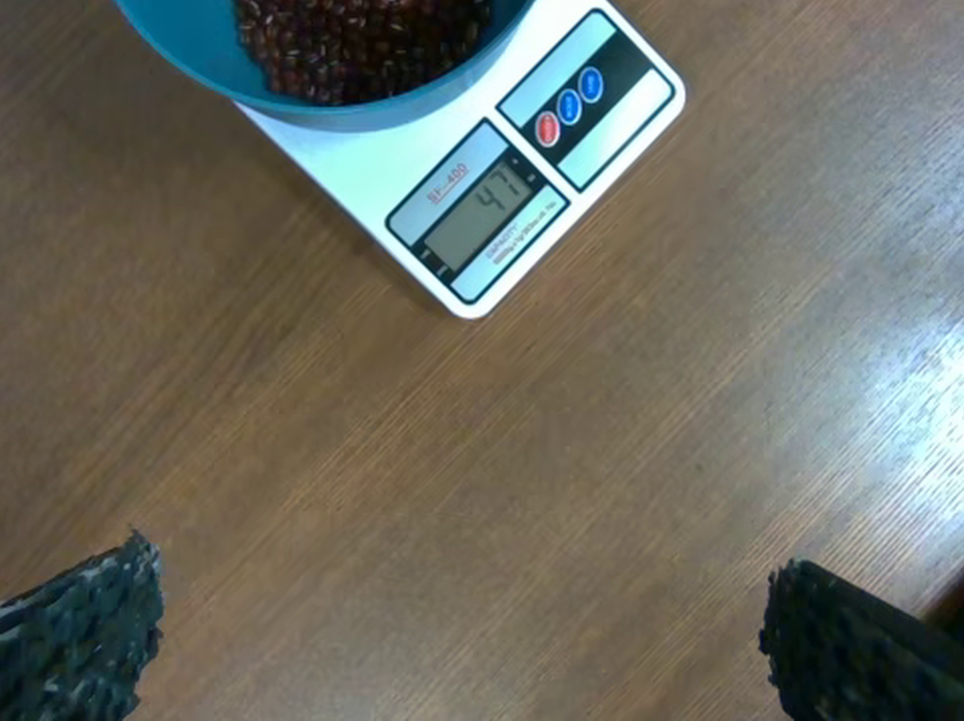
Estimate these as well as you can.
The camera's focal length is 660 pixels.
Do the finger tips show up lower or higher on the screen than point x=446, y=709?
Higher.
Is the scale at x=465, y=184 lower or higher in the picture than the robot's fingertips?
Higher.
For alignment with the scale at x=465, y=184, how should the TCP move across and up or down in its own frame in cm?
Left by 0.4 centimeters, then up by 1.2 centimeters.
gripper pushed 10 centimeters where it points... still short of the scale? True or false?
True.
